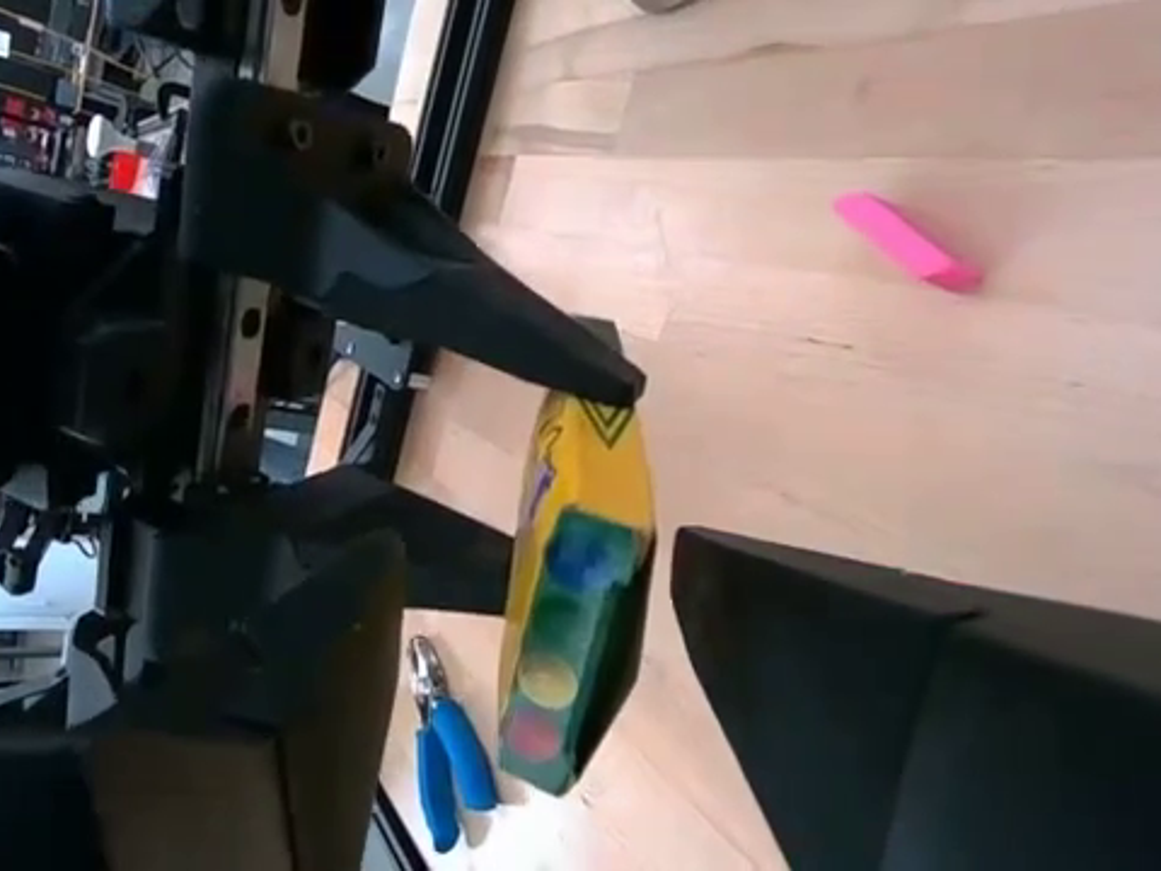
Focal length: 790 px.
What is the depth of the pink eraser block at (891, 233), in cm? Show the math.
Actual size ≈ 5.5 cm
Opposite edges: (842, 196), (966, 289)
Size in pixels = √((966 - 842)² + (289 - 196)²) = 155 px
Depth = focal length · actual size / size in pixels = 790 · 5.5 / 155 = 28.0 cm
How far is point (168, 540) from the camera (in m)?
0.152
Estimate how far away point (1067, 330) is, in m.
0.244
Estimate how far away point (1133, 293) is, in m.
0.230
